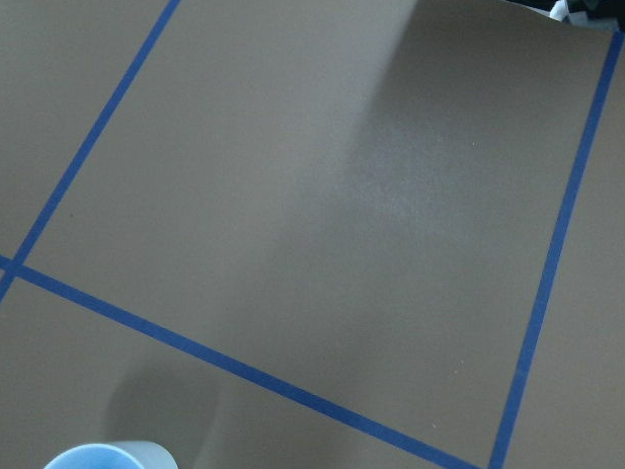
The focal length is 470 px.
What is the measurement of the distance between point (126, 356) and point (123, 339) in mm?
13

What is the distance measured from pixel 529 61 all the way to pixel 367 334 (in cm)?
29.0

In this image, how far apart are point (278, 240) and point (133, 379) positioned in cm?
15.2

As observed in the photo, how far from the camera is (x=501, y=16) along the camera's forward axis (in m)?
0.439

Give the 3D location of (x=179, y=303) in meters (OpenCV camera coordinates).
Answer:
(-0.105, 0.054, 0.368)

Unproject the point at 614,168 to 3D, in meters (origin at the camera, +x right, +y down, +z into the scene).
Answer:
(0.258, -0.056, 0.399)

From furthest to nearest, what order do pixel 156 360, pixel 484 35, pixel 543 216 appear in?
pixel 484 35, pixel 543 216, pixel 156 360

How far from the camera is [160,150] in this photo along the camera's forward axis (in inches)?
15.84

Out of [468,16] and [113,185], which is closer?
[113,185]

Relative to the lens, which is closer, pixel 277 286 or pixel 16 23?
pixel 277 286

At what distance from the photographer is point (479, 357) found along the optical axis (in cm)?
35.9

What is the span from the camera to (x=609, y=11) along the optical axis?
1.438 ft

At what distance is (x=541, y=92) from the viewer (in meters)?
0.418

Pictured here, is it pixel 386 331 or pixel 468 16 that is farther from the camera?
pixel 468 16

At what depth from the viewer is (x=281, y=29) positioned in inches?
17.12

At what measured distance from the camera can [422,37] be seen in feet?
1.419

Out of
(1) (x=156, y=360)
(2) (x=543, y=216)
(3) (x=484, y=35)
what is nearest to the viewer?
(1) (x=156, y=360)

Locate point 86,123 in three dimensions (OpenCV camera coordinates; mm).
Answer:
(-199, -98, 409)

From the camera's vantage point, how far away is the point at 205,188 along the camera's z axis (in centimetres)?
39.3

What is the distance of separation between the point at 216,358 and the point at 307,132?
0.665 ft

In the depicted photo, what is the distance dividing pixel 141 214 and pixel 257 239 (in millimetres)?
100

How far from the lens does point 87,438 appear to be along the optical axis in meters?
0.342

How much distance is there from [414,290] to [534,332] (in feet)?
0.318
